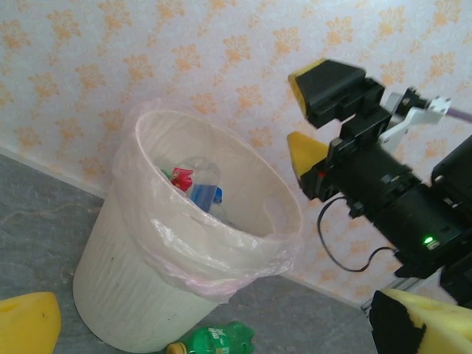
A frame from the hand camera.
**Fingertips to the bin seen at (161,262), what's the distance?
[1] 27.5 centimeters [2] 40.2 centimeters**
[1]

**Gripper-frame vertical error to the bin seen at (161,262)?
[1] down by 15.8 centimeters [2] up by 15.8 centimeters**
[1]

